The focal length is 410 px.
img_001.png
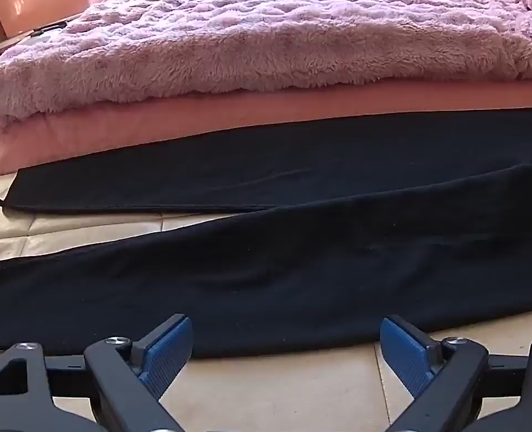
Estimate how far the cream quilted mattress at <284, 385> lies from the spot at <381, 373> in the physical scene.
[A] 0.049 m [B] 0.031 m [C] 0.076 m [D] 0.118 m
[C] 0.076 m
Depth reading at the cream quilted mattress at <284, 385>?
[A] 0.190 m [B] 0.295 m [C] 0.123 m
[B] 0.295 m
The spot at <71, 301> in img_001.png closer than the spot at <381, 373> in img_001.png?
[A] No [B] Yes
[A] No
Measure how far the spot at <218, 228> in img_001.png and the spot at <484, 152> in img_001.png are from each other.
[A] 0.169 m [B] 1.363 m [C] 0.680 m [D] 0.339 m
[D] 0.339 m
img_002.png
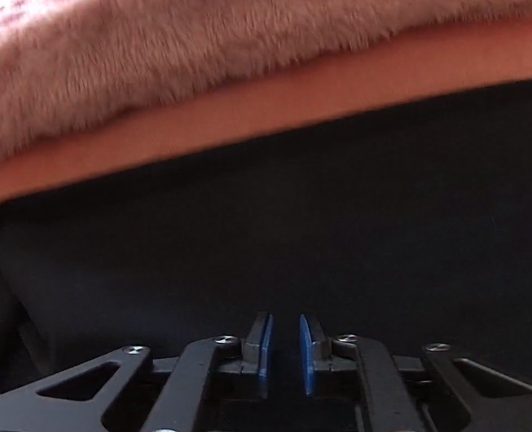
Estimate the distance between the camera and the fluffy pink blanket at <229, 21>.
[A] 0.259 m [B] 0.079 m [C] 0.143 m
[A] 0.259 m
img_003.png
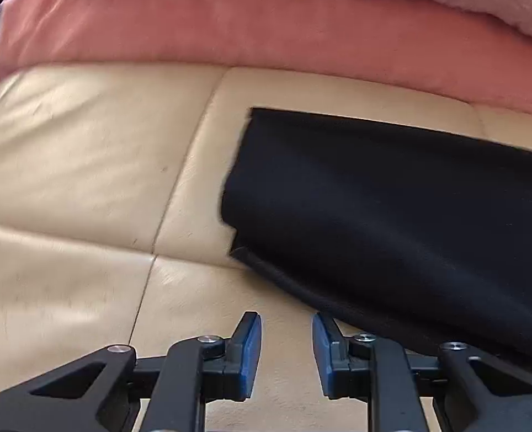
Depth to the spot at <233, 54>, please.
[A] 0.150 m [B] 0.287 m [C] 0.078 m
[B] 0.287 m
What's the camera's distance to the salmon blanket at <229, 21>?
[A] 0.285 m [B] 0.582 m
[A] 0.285 m
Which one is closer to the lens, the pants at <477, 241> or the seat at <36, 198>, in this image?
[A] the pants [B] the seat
[A] the pants
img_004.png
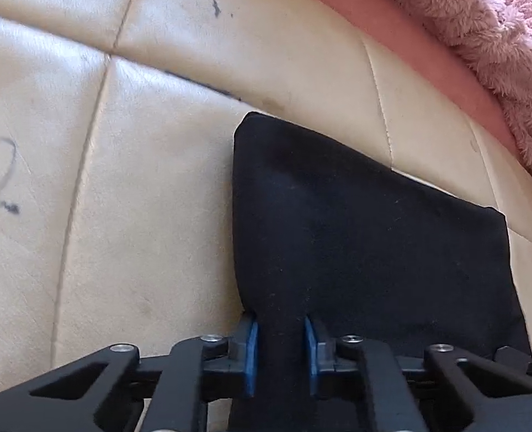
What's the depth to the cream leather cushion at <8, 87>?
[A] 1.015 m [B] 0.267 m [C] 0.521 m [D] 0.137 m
[D] 0.137 m
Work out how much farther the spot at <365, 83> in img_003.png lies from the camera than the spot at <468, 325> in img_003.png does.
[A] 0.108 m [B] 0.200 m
[A] 0.108 m
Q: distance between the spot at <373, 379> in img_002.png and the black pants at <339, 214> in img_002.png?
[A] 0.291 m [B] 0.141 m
[B] 0.141 m
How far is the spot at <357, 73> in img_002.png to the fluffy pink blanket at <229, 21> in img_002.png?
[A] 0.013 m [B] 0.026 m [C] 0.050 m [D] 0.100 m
[D] 0.100 m
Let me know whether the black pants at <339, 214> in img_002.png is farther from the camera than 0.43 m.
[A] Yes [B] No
[B] No
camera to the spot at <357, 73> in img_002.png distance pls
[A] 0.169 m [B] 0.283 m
[B] 0.283 m
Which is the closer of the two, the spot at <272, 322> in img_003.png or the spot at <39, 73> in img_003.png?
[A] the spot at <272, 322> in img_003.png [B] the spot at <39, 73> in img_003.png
[A] the spot at <272, 322> in img_003.png
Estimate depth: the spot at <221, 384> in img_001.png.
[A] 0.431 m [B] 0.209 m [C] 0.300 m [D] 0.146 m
[C] 0.300 m
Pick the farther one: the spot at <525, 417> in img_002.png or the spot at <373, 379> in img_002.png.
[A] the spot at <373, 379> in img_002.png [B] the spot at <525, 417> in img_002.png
[A] the spot at <373, 379> in img_002.png
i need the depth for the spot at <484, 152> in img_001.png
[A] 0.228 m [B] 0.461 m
[B] 0.461 m
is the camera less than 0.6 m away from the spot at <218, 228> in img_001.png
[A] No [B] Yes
[B] Yes
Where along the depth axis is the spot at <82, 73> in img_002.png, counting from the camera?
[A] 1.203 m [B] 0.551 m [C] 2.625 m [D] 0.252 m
[D] 0.252 m
